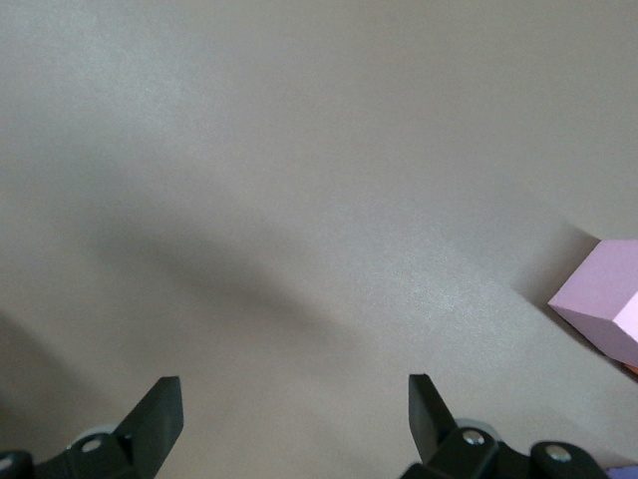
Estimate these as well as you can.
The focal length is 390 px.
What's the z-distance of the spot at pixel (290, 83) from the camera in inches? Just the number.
10.9
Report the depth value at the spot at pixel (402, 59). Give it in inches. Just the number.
11.0
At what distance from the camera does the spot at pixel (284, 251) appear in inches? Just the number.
10.7
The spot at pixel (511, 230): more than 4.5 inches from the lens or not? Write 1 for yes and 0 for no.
1
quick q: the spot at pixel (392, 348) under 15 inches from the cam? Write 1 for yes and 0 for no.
1
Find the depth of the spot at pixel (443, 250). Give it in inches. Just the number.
10.8
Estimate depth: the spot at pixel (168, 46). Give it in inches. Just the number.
10.8
